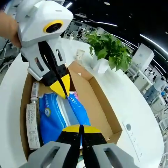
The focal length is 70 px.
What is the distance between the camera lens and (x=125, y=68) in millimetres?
437

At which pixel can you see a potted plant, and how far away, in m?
[109,49], 0.413 m

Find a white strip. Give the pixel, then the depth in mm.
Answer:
(132, 134), 252 mm

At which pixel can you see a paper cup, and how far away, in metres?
(79, 54), 0.587 metres

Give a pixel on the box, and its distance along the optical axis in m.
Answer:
[100, 103], 0.316 m

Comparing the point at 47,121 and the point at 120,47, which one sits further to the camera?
the point at 120,47

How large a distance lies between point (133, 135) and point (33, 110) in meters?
0.450

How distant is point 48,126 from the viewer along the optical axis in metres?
0.109

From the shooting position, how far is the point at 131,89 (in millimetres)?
610

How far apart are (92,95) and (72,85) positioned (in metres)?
0.125

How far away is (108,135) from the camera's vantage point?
0.643 ft

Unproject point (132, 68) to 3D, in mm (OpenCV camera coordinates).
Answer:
(2045, -704, 2627)

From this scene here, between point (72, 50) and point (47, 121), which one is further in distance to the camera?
point (72, 50)

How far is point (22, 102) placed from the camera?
13.2 cm

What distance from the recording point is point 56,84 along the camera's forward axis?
0.127m

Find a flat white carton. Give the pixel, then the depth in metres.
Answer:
(32, 122), 0.123 metres

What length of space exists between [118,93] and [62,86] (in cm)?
42.3

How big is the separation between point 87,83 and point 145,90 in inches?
131.12

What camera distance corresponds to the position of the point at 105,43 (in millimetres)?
404

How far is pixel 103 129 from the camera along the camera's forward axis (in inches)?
8.68

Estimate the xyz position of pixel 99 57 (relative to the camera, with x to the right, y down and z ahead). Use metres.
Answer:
(0.087, -0.151, 0.389)

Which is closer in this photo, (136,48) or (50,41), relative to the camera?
(50,41)
